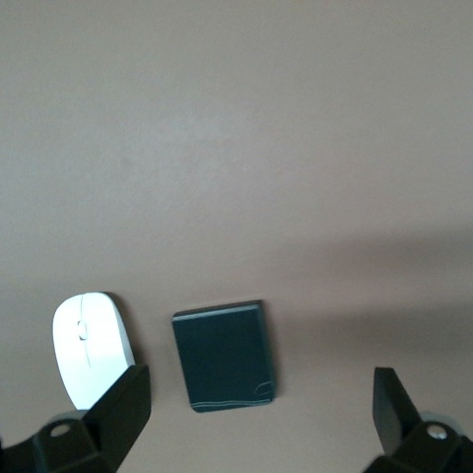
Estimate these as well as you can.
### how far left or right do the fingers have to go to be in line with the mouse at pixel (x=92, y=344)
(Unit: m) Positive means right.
-0.144

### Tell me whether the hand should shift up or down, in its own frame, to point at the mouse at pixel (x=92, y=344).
down

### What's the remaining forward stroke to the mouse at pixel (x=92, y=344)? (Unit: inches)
5.2

